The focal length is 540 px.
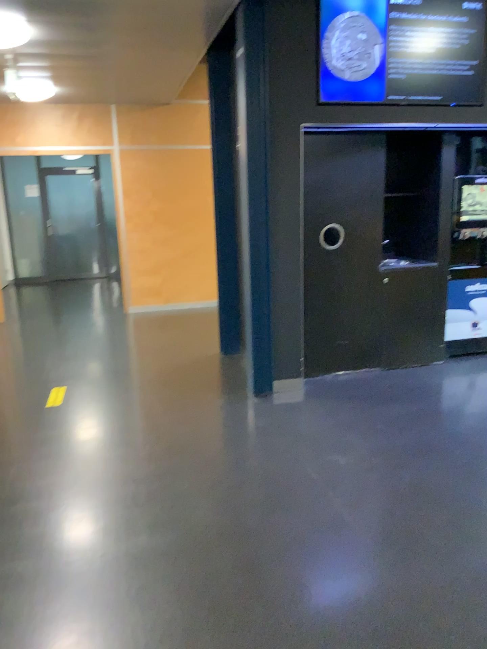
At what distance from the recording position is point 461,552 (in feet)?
6.99

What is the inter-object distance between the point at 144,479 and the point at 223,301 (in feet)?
4.82

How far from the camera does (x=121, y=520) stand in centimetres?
243

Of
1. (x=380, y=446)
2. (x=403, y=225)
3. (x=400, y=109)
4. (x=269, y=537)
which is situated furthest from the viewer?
(x=403, y=225)

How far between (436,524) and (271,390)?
5.81ft

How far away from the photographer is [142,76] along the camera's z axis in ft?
15.3

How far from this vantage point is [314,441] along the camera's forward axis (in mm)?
3191

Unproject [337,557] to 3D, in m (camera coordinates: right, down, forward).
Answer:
(0.38, 0.95, 2.13)

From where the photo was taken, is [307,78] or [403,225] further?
[403,225]

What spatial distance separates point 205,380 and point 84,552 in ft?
7.45

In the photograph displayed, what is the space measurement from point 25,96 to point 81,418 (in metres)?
2.83

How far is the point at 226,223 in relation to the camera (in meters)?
3.78

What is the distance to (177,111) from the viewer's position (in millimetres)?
4988

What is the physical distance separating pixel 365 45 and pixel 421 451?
265 cm

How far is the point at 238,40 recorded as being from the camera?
339 centimetres

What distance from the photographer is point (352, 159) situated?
397 centimetres

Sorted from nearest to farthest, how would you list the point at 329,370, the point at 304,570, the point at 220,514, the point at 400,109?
the point at 304,570
the point at 220,514
the point at 400,109
the point at 329,370

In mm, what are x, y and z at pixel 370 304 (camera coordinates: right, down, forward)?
(1015, -104, 4273)

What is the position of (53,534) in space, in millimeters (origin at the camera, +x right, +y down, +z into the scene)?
(-821, 944, 2336)

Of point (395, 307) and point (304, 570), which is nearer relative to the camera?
point (304, 570)

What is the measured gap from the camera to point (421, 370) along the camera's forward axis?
14.5 feet

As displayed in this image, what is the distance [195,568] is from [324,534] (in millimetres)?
563

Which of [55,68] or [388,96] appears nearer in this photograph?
[388,96]
